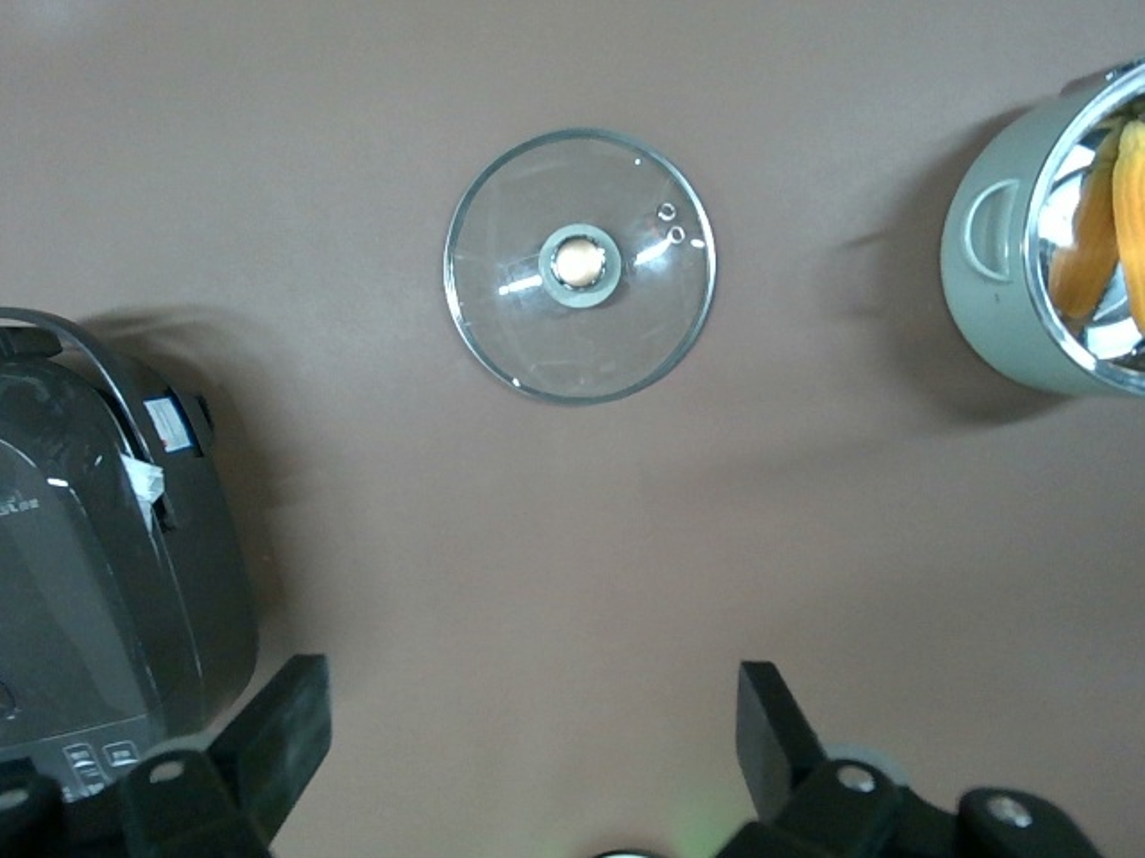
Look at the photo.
If columns are counted from the image's left edge, is the corn seen at <1083, 267>'s column number minus the lid seen at <578, 249>'s positive or negative?
a) negative
b) positive
b
If the gripper drifted off the lid seen at <578, 249> and ended up over the corn seen at <1083, 267>, which way did it drift, left or right?
a) right
b) left
a
